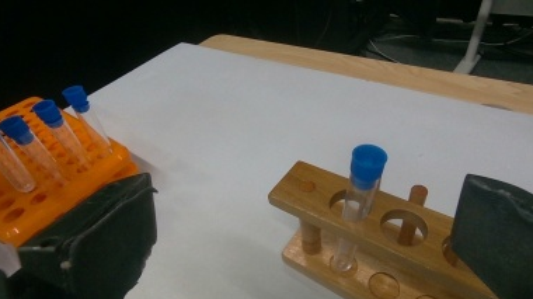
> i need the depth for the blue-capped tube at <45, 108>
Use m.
~0.242 meters
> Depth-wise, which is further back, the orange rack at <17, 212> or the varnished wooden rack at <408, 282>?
The orange rack
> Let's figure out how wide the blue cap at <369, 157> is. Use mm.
~14 millimeters
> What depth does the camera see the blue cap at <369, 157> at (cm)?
~14.4 centimeters
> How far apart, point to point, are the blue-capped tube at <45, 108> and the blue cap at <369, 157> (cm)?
~25.1 centimeters
